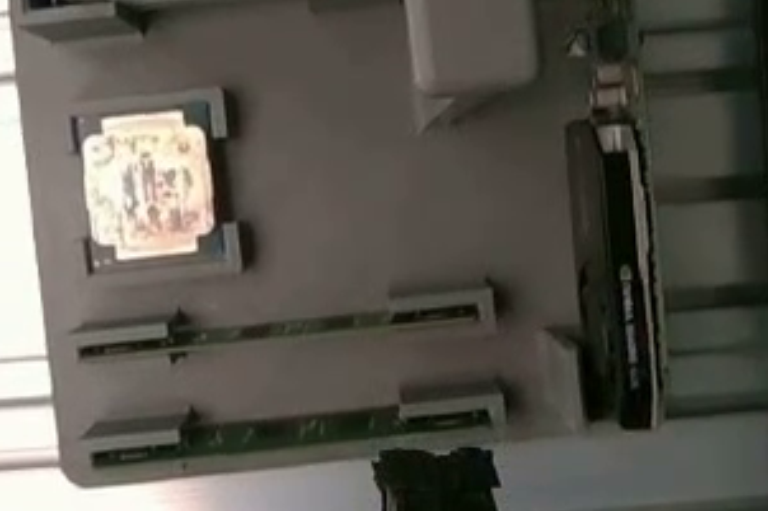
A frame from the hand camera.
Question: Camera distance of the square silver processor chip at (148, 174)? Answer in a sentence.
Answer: The estimated depth of the square silver processor chip at (148, 174) from the camera is 34.6 cm.

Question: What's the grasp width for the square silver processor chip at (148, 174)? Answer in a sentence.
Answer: The width of the square silver processor chip at (148, 174) is 4.4 cm.

